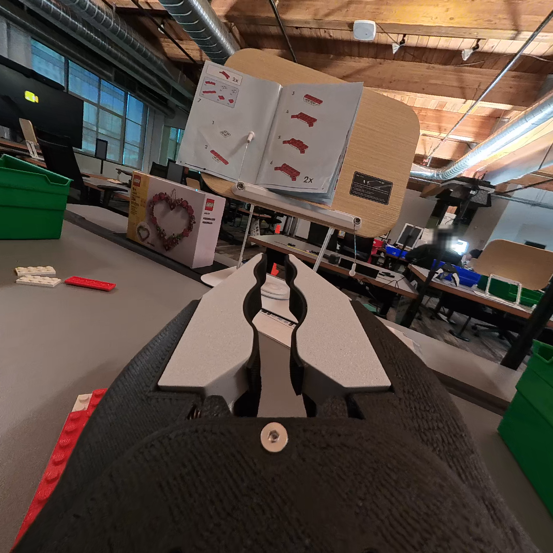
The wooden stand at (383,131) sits 0.389 meters from the camera.
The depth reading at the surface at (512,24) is 2.176 meters.
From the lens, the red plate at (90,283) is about 0.283 meters away.
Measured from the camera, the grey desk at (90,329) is 0.219 meters away.
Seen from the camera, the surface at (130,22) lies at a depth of 4.405 meters.
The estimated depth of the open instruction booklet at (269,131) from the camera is 0.371 meters.
